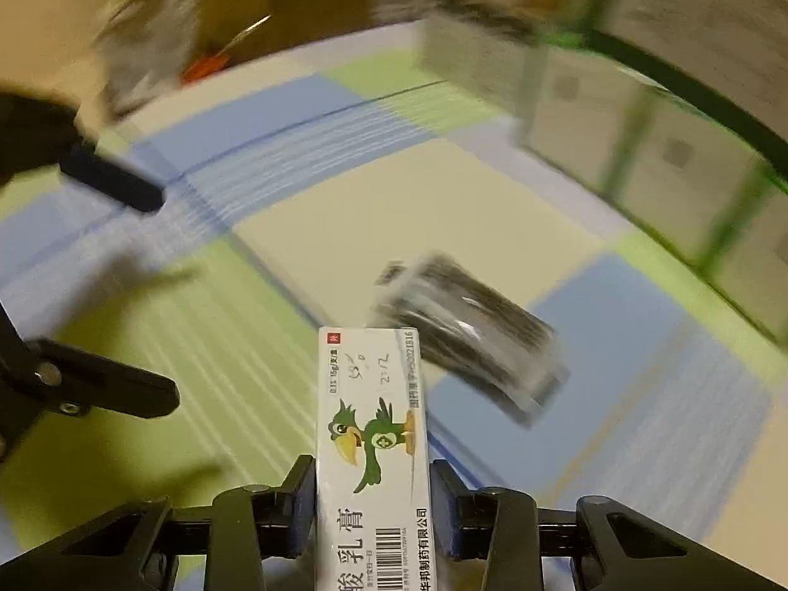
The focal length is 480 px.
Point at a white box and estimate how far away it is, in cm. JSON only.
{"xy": [375, 530], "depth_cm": 12.6}
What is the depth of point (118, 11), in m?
0.701
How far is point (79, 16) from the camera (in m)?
0.992
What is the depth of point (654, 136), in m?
0.234
